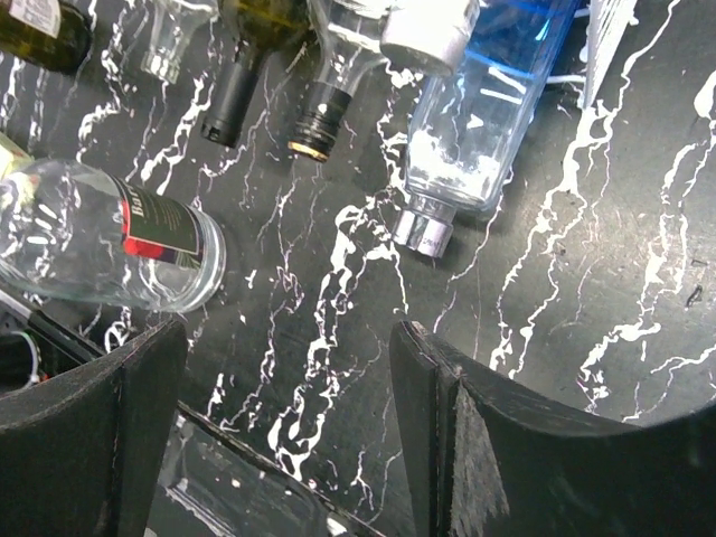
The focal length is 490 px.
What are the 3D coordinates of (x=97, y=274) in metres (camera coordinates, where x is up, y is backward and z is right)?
(-0.004, -0.287, -0.162)

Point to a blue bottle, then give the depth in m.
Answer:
[478,112], 0.266 m

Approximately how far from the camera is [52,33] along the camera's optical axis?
45.0cm

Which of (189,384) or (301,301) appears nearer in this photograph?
(301,301)

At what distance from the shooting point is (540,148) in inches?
12.65

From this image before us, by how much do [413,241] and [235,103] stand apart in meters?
0.172

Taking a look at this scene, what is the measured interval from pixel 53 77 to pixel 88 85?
0.063m

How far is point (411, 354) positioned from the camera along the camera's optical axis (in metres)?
0.122

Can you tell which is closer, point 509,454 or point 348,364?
point 509,454

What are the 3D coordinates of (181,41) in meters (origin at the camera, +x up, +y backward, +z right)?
(0.190, -0.395, -0.148)

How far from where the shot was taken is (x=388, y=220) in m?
0.357

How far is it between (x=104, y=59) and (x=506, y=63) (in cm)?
41.6

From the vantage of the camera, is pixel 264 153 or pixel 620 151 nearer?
pixel 620 151

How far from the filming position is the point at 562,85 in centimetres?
31.7

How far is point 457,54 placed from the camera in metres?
0.191

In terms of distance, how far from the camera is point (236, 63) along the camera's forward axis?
348 millimetres

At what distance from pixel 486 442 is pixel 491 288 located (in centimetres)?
26.3

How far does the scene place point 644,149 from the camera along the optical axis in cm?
30.0
